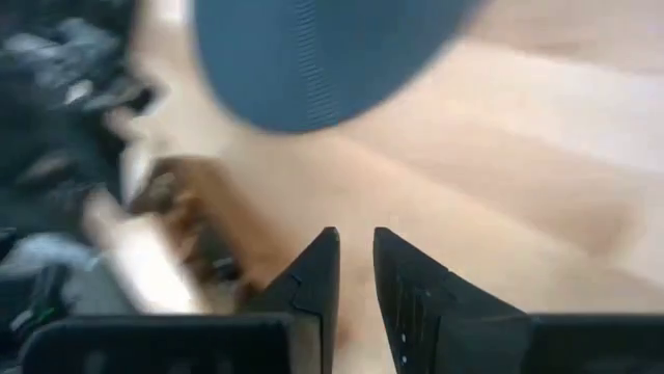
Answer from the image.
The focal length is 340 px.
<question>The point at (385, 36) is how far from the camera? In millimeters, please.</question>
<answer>Approximately 259 mm</answer>
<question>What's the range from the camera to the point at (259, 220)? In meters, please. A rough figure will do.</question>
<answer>Approximately 0.31 m</answer>
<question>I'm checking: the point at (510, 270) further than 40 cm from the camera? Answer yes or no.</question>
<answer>No</answer>
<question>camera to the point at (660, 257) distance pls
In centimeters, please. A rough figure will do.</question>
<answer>Approximately 16 cm</answer>
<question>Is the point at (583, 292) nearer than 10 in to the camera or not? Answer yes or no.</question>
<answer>Yes</answer>
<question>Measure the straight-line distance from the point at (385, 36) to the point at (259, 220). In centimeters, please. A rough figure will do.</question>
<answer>Approximately 19 cm</answer>
